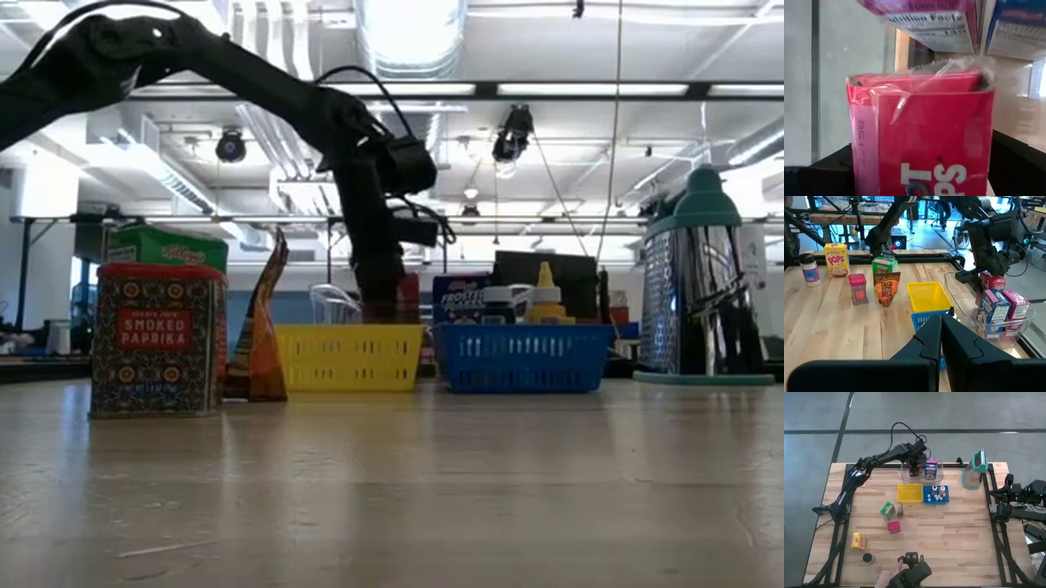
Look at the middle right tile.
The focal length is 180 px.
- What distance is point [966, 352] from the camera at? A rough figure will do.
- about 0.06 metres
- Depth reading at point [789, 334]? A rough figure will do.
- about 0.48 metres
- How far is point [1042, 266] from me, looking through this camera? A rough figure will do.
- about 2.94 metres
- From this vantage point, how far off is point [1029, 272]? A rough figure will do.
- about 2.79 metres
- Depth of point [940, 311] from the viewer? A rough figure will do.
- about 0.50 metres
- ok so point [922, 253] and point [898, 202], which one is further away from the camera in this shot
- point [922, 253]
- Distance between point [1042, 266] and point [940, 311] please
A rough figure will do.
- about 3.25 metres
